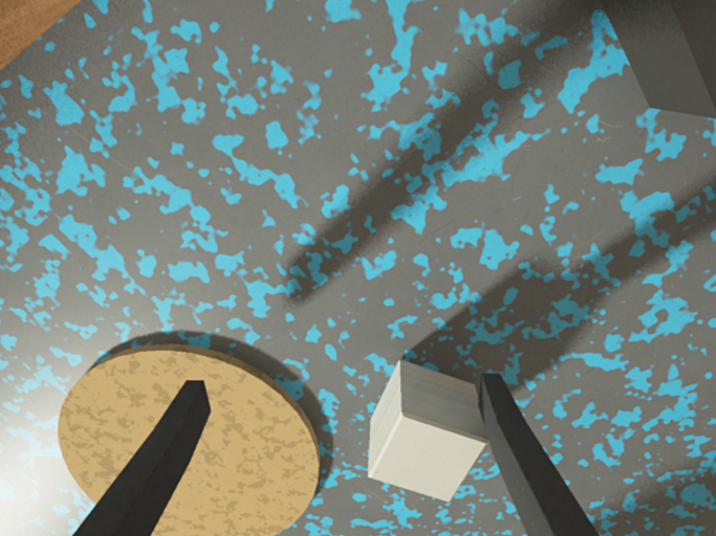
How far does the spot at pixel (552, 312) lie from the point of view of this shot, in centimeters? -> Approximately 14.3 cm.
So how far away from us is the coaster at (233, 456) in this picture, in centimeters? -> Around 17.0 cm.
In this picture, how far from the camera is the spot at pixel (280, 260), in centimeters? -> 14.2 cm.
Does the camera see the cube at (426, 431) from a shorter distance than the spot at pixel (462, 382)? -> Yes.
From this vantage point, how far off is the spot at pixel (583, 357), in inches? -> Approximately 5.9 in.
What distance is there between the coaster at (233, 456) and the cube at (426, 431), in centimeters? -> I get 7.9 cm.
